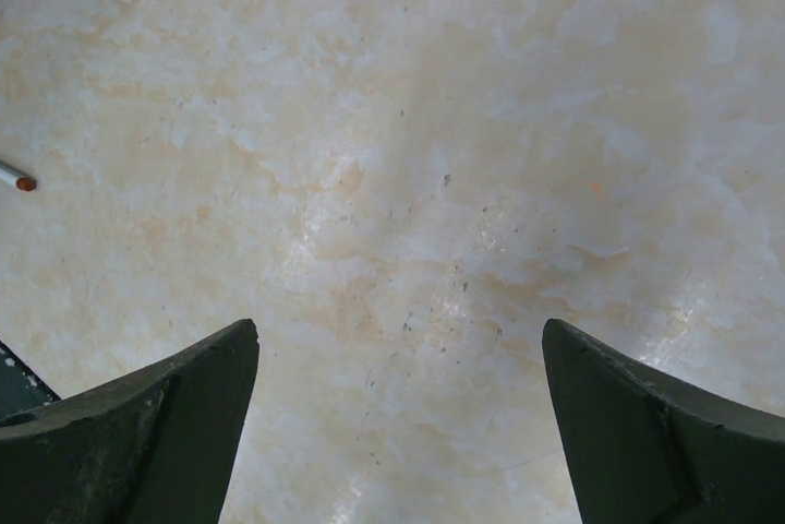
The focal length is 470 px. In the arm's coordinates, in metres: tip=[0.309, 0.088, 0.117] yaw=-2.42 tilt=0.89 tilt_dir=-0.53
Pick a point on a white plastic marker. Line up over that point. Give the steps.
White plastic marker: at (20, 180)
Where the gripper would land: (477, 298)
Gap right in the picture ~ -0.374 m
Gap up in the picture ~ 0.080 m
Picture right, in the arm's axes = (cos(yaw), sin(yaw)) = (cos(-2.42), sin(-2.42)) = (-0.751, -0.661)
Picture up, in the arm's axes = (-sin(yaw), cos(yaw)) = (0.661, -0.751)
Move = gap right * picture right + gap up * picture up = -0.374 * (-0.751, -0.661) + 0.080 * (0.661, -0.751) = (0.334, 0.187) m
Goal = tip + move = (0.309, 0.088) + (0.334, 0.187) = (0.643, 0.275) m
Distance to move = sqrt(0.334**2 + 0.187**2) = 0.383 m
Lined up already (within 0.02 m)? 0.383 >= 0.02, so no
